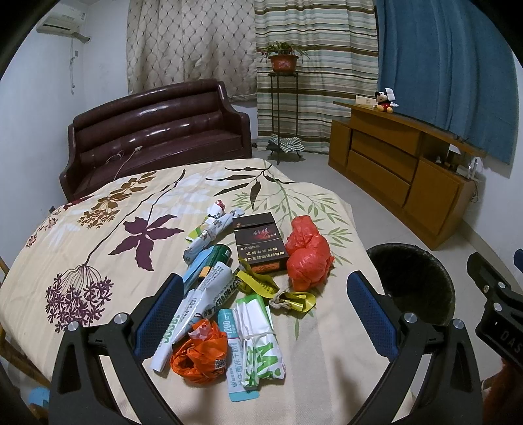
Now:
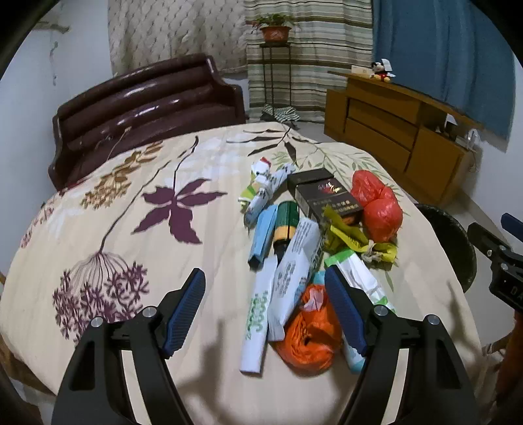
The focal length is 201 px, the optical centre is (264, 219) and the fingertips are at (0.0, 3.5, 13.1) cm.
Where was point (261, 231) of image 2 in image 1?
[192, 268]
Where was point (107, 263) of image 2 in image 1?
[88, 273]
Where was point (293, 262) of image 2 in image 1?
[194, 299]
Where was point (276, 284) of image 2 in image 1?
[183, 312]
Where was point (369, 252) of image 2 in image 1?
[277, 299]
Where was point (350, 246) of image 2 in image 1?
[258, 291]
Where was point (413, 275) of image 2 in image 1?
[329, 327]
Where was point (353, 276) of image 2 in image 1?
[243, 319]
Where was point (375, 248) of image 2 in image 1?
[286, 296]
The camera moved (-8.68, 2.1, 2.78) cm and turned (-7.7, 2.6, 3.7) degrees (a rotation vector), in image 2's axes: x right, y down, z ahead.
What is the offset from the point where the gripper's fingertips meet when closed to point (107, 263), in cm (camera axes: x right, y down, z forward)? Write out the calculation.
Same point in image 1: (88, 273)
Lens distortion: too large to triangulate
Depth ≈ 17.6 cm
Right of the camera ≈ -18.3 cm
Down from the camera ≈ 5.0 cm
From the fingertips = (right, down, depth) - fingertips = (-18.3, 5.0, 17.6) - (0.0, 3.5, 13.1) = (-18.3, 1.5, 4.5) cm
If I closed now, would that point be between the fingertips? no
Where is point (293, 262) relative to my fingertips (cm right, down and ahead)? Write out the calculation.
Same point in image 1: (194, 299)
Lens distortion: significant, but it mostly cancels in the depth
With the camera's turn undone = (194, 299) rotated by (7.7, -2.6, -3.7) degrees = (191, 275)
Shift in x = 191 - 293 = -102 px
Pixels from centre = 191 - 264 = -73 px
Depth = (focal length × move right - pixels from centre × move ahead) / shift = (201 × (-8.68) - (-73) × 2.78) / (-102) = (-1744.68 - (-202.94)) / (-102) = -1541.74 / (-102) = 15.1 cm
Right of the camera = (x - centre x) × depth / focal length = (293 - 264) × 15.1 / 201 = 2.2 cm
Down from the camera = (y - centre y) × depth / focal length = (262 - 219) × 15.1 / 201 = 3.2 cm
From the fingertips = (right, down, depth) - fingertips = (2.2, 3.2, 15.1) - (0.0, 3.5, 13.1) = (2.2, -0.3, 2.0) cm
If I closed now, would that point be between the fingertips? no
